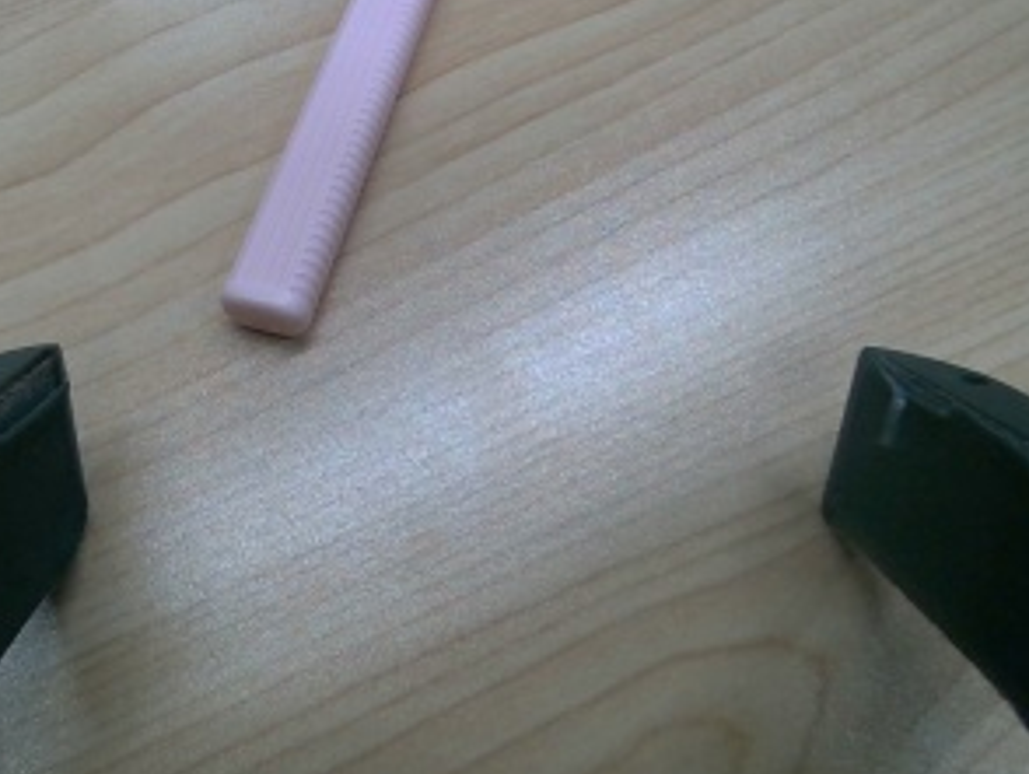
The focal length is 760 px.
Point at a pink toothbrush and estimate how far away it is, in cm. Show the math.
Location: (278, 271)
Opposite edges: (294, 127), (372, 157)
Span in the image = sqrt((372 - 294)^2 + (157 - 127)^2) = 84 px
True span ≈ 1.2 cm
Distance from the camera = focal length * true span / span in the image = 760 * 1.2 / 84 = 10.9 cm
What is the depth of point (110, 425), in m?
0.102
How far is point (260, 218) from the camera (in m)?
0.105
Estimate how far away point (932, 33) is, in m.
0.132
